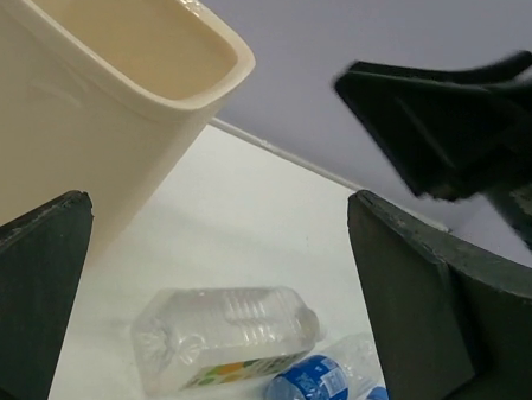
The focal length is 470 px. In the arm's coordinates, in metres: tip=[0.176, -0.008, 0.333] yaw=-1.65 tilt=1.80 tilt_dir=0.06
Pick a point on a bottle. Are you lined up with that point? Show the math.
Bottle: at (196, 337)
Spot straight below the gripper: below the picture
Offset right in the picture ≈ 0.121 m
Offset up in the picture ≈ 0.127 m
Picture right, in the arm's axes = (cos(yaw), sin(yaw)) = (cos(-1.65), sin(-1.65)) = (-0.079, -0.997)
Picture up, in the arm's axes = (-sin(yaw), cos(yaw)) = (0.997, -0.079)
Move = offset right × picture right + offset up × picture up = 0.121 × (-0.079, -0.997) + 0.127 × (0.997, -0.079) = (0.117, -0.131) m
Target = tip + move = (0.176, -0.008) + (0.117, -0.131) = (0.293, -0.139) m
Distance to move = √(0.117² + (-0.131)²) = 0.176 m
Lined up (within 0.02 m)? 0.176 ≥ 0.02, so no
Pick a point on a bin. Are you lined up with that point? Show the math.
Bin: at (90, 70)
Spot straight below the gripper: below the picture
Offset right in the picture ≈ -0.058 m
Offset up in the picture ≈ 0.153 m
Picture right, in the arm's axes = (cos(yaw), sin(yaw)) = (cos(-1.65), sin(-1.65)) = (-0.079, -0.997)
Picture up, in the arm's axes = (-sin(yaw), cos(yaw)) = (0.997, -0.079)
Move = offset right × picture right + offset up × picture up = -0.058 × (-0.079, -0.997) + 0.153 × (0.997, -0.079) = (0.157, 0.046) m
Target = tip + move = (0.176, -0.008) + (0.157, 0.046) = (0.333, 0.038) m
Distance to move = √(0.157² + 0.046²) = 0.164 m
Lined up (within 0.02 m)? 0.164 ≥ 0.02, so no
